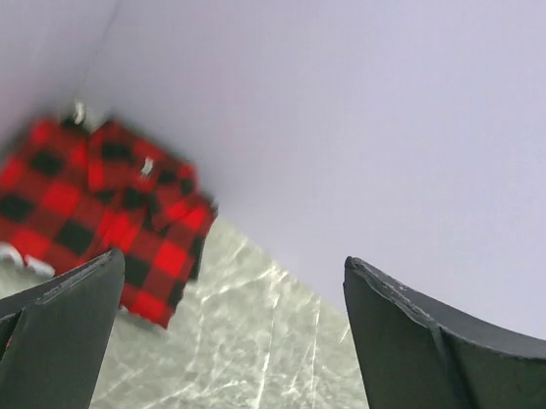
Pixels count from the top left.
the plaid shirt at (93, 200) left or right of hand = Left.
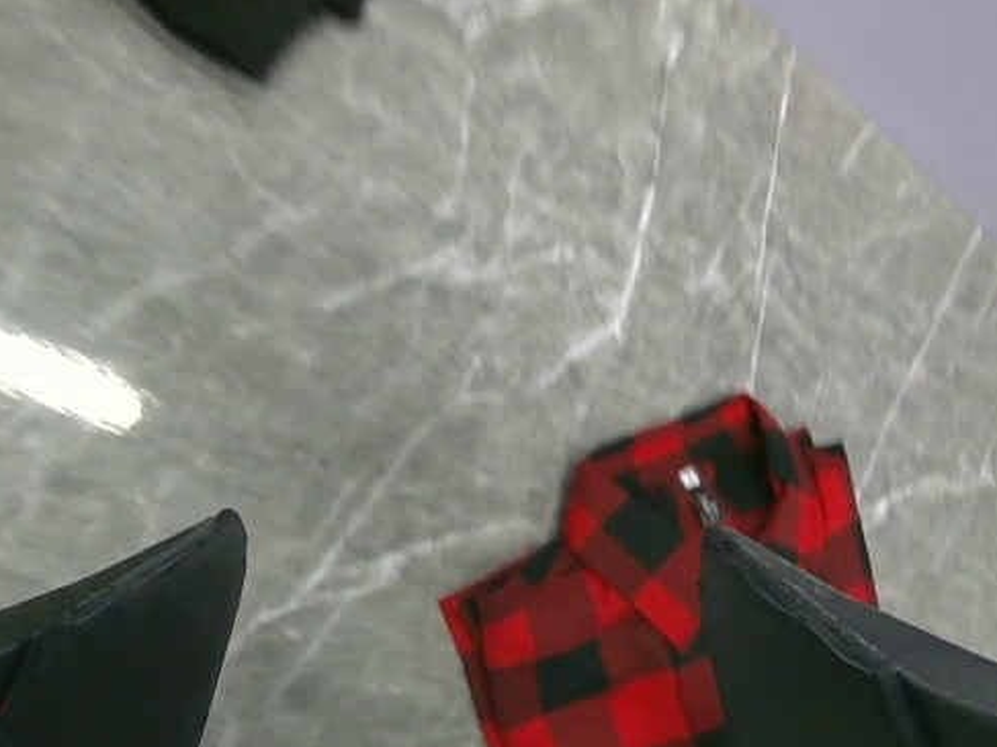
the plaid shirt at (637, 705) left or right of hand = Right.
